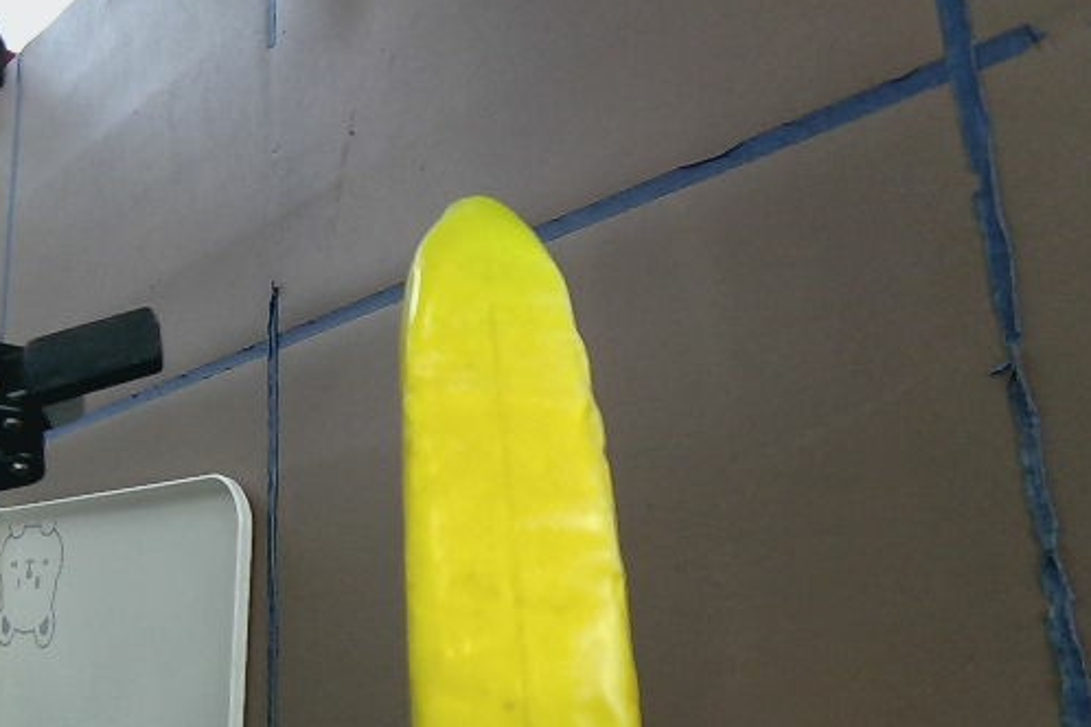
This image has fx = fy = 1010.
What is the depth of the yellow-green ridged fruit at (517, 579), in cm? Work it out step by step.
Physical span ≈ 2.5 cm
Endpoints: (408, 585), (622, 574)
Apparent span = √((622 − 408)² + (585 − 574)²) = 214 px
Depth = focal length × physical span / apparent span = 1010 × 2.5 / 214 = 11.8 cm
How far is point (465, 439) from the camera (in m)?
0.123
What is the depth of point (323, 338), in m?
0.587
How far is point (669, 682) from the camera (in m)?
0.400
